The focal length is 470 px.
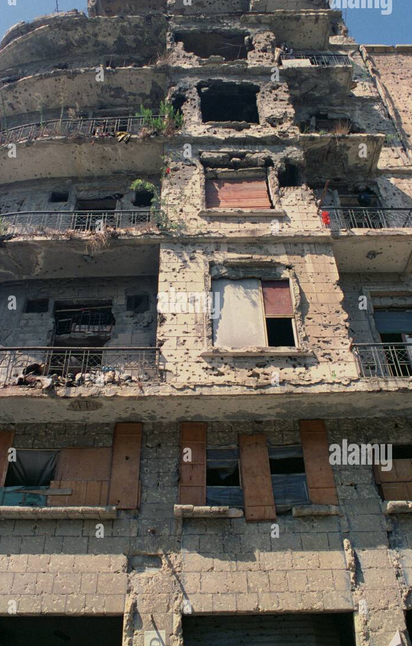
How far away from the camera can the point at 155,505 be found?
30.7 feet

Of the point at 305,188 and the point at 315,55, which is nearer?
the point at 305,188

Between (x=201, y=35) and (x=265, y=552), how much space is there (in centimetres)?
1723

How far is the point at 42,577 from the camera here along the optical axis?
28.0 ft

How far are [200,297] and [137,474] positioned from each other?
4158 millimetres

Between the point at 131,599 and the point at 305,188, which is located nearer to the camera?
the point at 131,599

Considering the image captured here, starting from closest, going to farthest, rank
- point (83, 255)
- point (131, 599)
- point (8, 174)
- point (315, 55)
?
point (131, 599) → point (83, 255) → point (8, 174) → point (315, 55)

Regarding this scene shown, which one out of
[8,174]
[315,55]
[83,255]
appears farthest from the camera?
[315,55]

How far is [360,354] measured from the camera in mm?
11332

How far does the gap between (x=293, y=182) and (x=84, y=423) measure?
9165 millimetres

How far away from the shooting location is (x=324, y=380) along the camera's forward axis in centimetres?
985

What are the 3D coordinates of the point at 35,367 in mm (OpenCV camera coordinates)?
(-3849, 1015, 10533)

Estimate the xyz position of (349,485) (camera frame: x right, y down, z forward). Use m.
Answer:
(2.92, 3.32, 9.73)

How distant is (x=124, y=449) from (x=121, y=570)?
2.29 m

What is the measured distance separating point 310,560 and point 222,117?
14134mm

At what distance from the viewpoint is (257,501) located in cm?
941

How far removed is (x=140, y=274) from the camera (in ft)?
43.7

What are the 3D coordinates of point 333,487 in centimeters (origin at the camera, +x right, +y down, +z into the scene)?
(258, 333, 963)

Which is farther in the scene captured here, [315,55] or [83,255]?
[315,55]

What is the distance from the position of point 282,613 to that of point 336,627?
55.2 inches

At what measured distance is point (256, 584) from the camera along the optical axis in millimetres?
8566

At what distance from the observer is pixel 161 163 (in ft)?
48.2

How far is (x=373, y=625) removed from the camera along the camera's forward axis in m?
8.34
